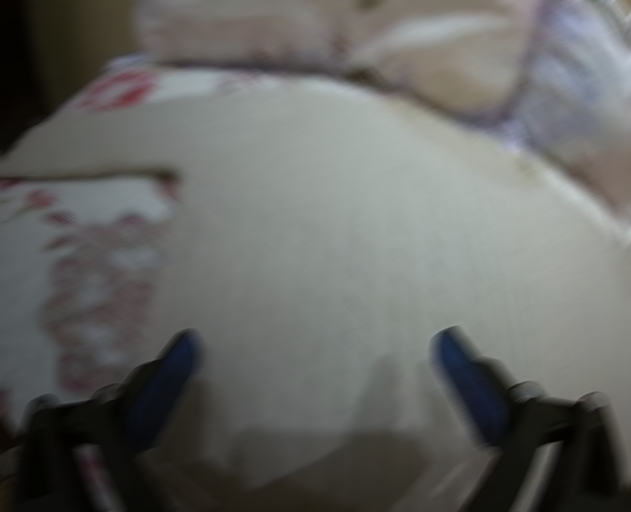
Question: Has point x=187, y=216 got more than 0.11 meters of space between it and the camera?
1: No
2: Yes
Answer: 2

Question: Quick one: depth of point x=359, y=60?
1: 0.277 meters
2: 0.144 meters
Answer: 1

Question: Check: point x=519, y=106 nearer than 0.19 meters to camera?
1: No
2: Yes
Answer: 1

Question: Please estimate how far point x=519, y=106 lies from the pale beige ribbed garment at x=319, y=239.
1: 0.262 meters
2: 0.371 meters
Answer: 2

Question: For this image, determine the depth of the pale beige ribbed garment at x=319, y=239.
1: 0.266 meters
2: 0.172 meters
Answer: 2

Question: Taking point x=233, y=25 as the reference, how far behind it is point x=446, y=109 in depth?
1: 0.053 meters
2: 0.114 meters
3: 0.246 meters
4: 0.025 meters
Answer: 1

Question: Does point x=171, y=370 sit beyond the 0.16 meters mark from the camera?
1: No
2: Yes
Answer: 1

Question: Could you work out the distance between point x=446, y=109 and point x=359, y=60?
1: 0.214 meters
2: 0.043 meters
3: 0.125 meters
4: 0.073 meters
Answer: 3

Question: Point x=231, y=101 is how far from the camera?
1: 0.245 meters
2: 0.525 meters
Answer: 1

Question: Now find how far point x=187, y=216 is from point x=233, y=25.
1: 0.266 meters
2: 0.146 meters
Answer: 1

